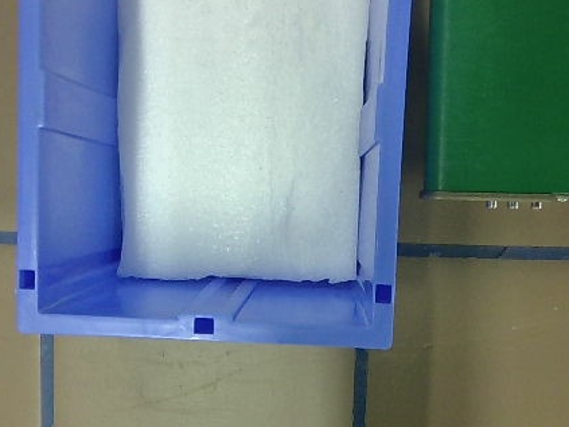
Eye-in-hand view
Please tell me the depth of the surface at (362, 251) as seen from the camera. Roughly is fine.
41 cm.

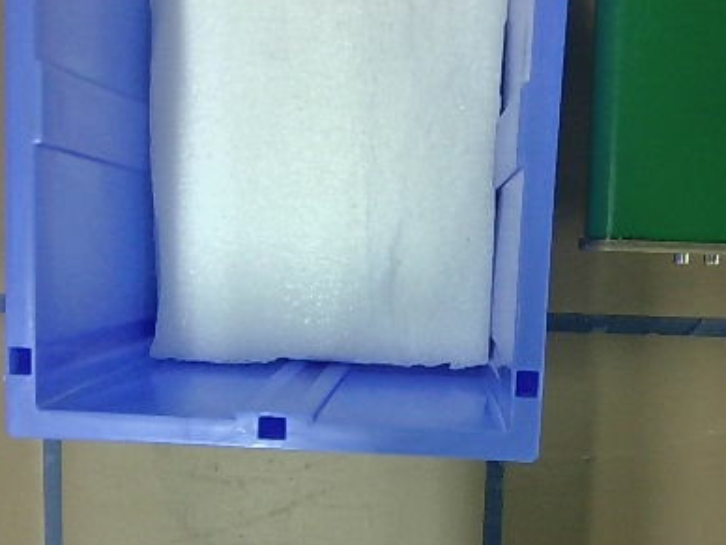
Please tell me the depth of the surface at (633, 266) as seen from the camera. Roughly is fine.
45 cm.

